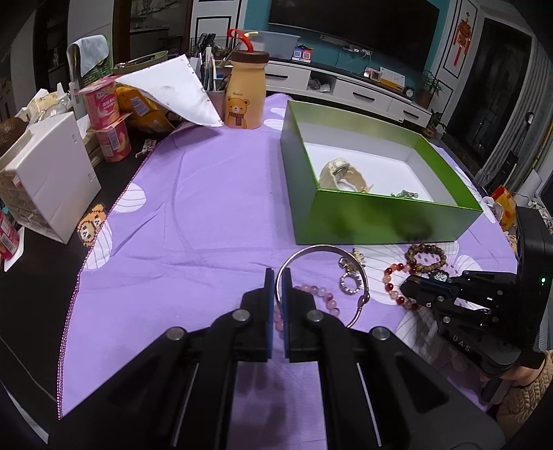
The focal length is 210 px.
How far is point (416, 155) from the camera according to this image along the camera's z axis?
1.121ft

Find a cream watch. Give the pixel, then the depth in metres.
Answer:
[340, 173], 0.257 metres

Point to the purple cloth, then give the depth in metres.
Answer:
(194,222), 0.204 metres

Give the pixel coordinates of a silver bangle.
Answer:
(321, 248)

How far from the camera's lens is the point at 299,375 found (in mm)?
129

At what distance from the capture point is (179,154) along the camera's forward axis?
271 mm

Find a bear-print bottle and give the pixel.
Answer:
(244, 93)

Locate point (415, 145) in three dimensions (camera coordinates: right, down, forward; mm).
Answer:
(279, -147, 342)

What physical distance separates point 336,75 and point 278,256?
6.071 feet

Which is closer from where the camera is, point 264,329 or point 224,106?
point 264,329

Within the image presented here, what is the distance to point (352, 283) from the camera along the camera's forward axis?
0.615ft

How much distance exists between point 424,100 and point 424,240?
247.2cm

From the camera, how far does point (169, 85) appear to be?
0.280 metres

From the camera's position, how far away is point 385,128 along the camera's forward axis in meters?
0.317

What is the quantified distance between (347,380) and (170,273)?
0.539 feet

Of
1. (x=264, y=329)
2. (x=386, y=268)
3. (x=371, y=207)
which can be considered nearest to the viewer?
(x=264, y=329)

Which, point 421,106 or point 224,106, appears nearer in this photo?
point 224,106

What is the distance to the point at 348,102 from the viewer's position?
1655 millimetres

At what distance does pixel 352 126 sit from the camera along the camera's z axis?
316 mm

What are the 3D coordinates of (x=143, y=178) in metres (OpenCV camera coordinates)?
(-0.171, -0.053, 0.232)

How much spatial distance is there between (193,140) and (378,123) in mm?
311
